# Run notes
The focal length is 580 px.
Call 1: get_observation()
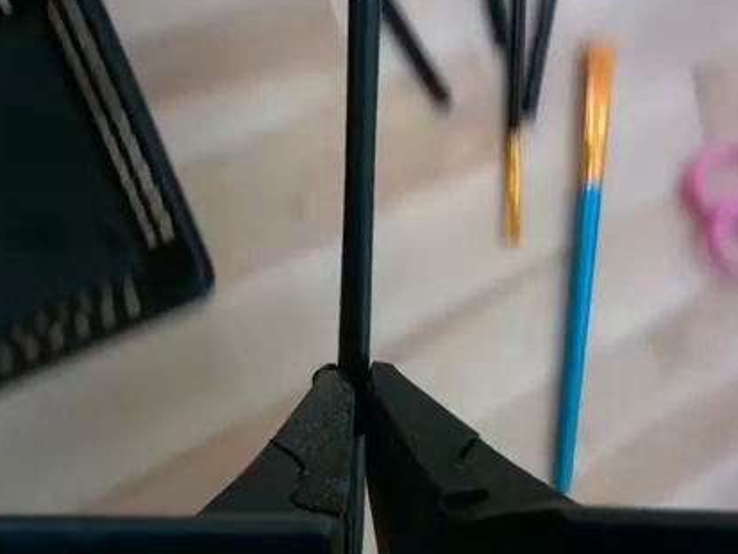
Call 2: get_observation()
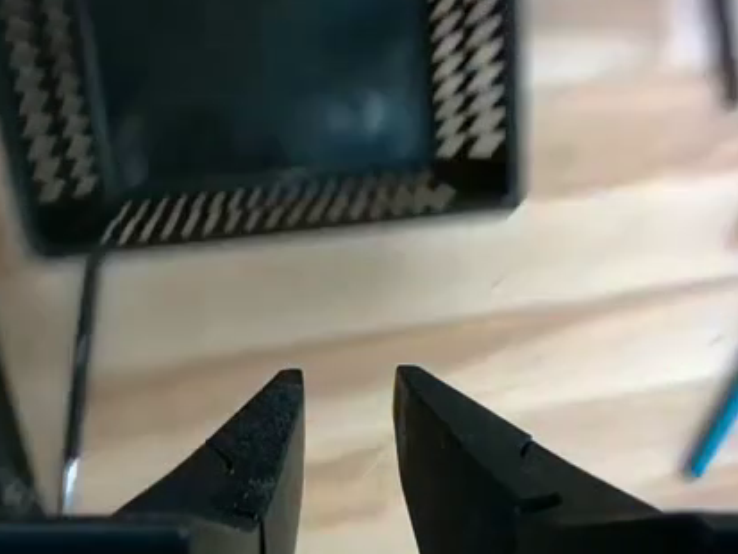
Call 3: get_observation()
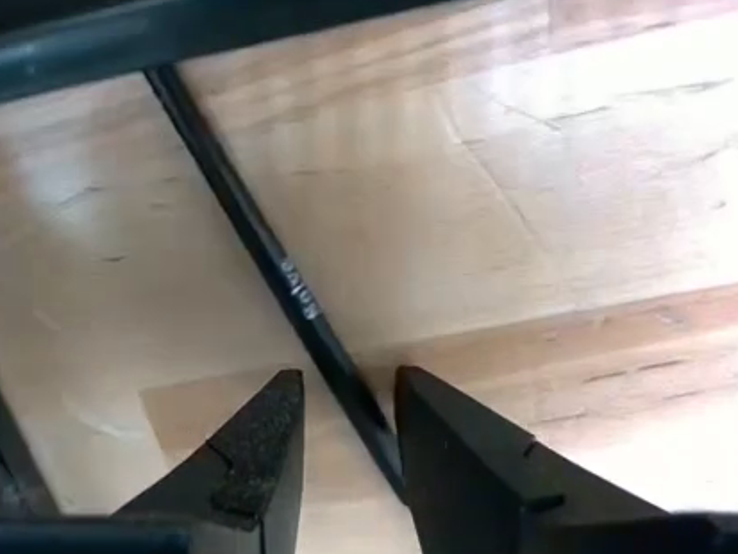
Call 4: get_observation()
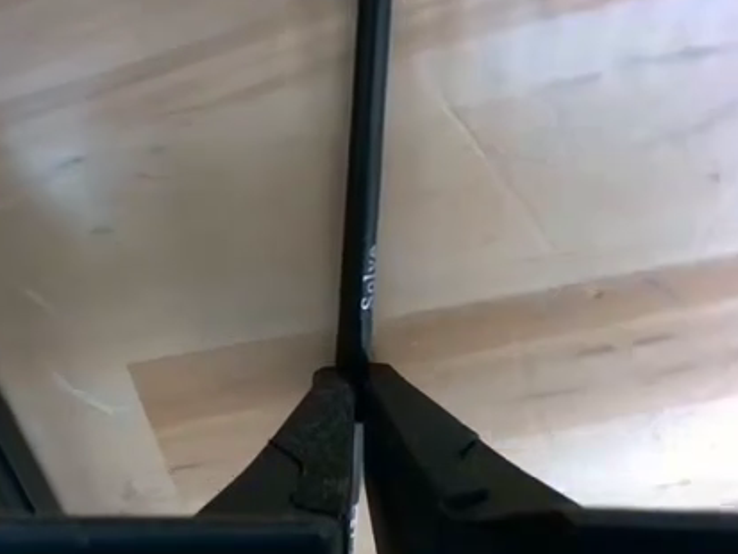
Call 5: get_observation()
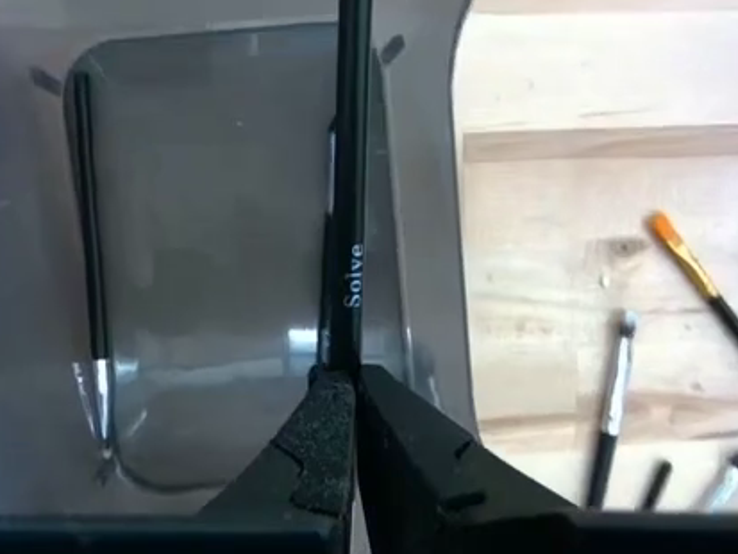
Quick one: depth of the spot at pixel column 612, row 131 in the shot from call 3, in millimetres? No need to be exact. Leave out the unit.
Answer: 96
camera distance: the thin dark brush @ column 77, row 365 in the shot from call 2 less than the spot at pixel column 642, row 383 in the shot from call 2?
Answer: yes
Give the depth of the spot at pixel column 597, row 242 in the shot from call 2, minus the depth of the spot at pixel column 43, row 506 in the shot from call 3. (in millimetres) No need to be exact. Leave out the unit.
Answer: 132
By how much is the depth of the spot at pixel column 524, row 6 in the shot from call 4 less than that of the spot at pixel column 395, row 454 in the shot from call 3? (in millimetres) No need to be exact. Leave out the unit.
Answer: 30
